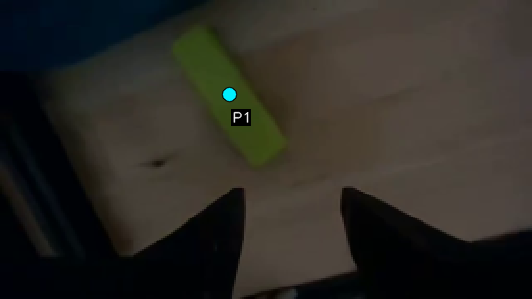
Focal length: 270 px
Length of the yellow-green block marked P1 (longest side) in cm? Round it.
8 centimeters

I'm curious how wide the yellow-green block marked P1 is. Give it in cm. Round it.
3 centimeters

